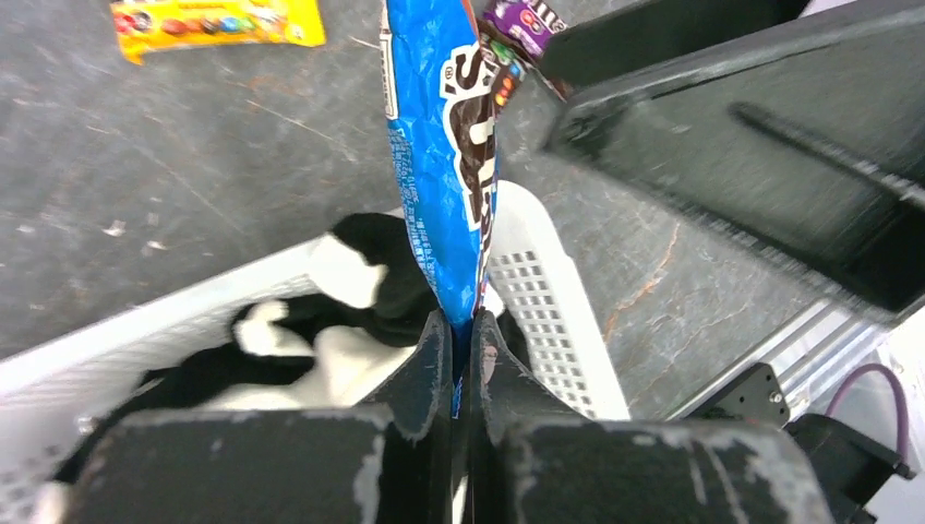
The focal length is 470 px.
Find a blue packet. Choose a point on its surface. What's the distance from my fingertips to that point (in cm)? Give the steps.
Where the fingertips would meet: pixel (463, 322), depth ≈ 14.9 cm
Blue packet: pixel (437, 71), depth ≈ 9.8 cm
Ahead = object depth - fingertip depth = 9.8 - 14.9 = -5.1 cm
Right of the fingertips ≈ -0.5 cm
Down from the fingertips ≈ -5.8 cm
Distance = sqrt(ahead^2 + right^2 + down^2) = sqrt((-5.1)^2 + (-0.5)^2 + (-5.8)^2) = 7.7 cm
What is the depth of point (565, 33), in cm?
16.7
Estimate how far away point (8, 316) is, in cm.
28.7
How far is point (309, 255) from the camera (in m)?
0.242
